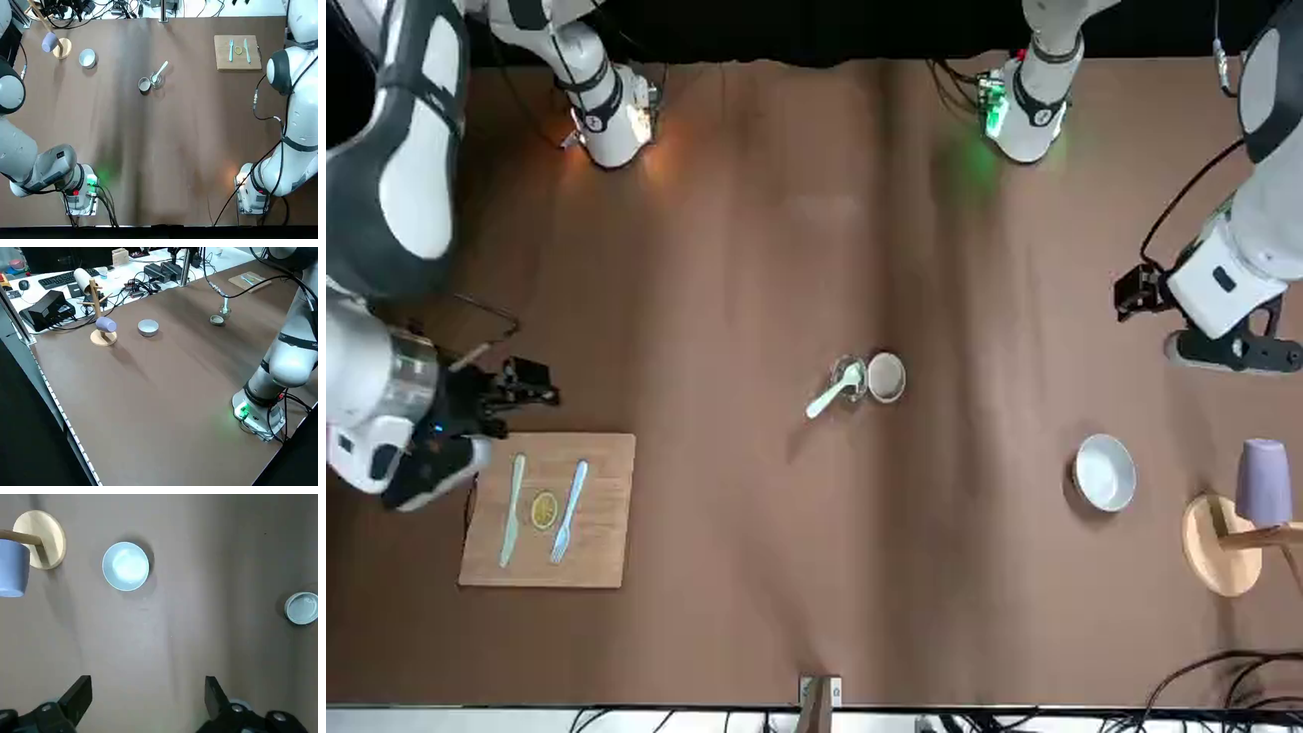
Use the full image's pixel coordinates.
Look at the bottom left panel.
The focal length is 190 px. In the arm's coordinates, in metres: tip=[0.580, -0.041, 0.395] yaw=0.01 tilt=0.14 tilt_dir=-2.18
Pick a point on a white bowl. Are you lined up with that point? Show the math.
White bowl: at (125, 565)
Where the gripper would land: (170, 600)
Offset right in the image: about -0.120 m
Offset up in the image: about 0.095 m
Image right, in the arm's axes = (cos(yaw), sin(yaw)) = (cos(0.01), sin(0.01)) = (1.000, 0.010)
Image up, in the arm's axes = (-sin(yaw), cos(yaw)) = (-0.010, 1.000)
Move = offset right * image right + offset up * image up = -0.120 * (1.000, 0.010) + 0.095 * (-0.010, 1.000) = (-0.121, 0.094) m
New position = tip + move = (0.580, -0.041) + (-0.121, 0.094) = (0.459, 0.053) m
Length of the move = sqrt((-0.121)^2 + 0.094^2) = 0.153 m
Lined up (within 0.02 m)? 0.153 >= 0.02, so no
